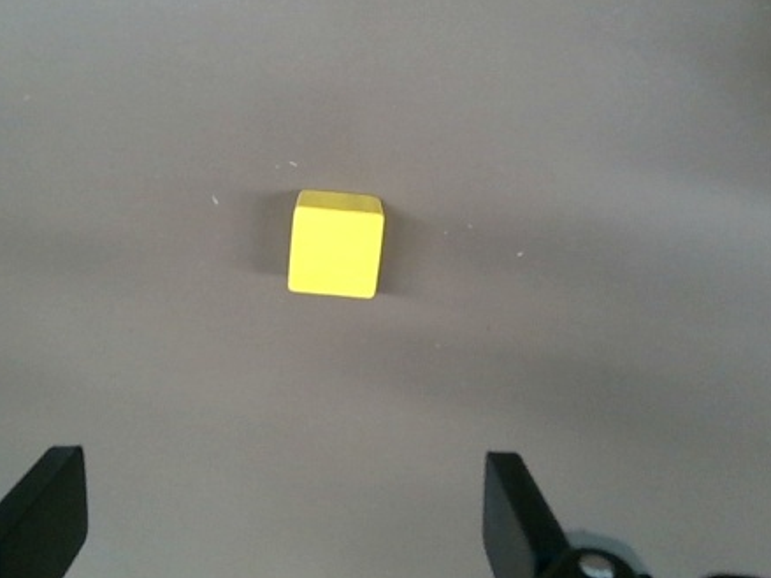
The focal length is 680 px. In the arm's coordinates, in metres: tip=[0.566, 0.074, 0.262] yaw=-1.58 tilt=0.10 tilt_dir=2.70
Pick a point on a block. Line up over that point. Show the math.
Block: at (336, 245)
Going straight down, the gripper lands at: (330, 246)
Offset right in the image ≈ 0.003 m
Offset up in the image ≈ 0.001 m
Image right, in the arm's axes = (cos(yaw), sin(yaw)) = (cos(-1.58), sin(-1.58)) = (-0.009, -1.000)
Image up, in the arm's axes = (-sin(yaw), cos(yaw)) = (1.000, -0.009)
Move = offset right * image right + offset up * image up = 0.003 * (-0.009, -1.000) + 0.001 * (1.000, -0.009) = (0.001, -0.003) m
New position = tip + move = (0.566, 0.074) + (0.001, -0.003) = (0.567, 0.071) m
Length of the move = sqrt(0.001^2 + (-0.003)^2) = 0.003 m
Lined up before moving (within 0.02 m)? 0.003 < 0.02, so yes
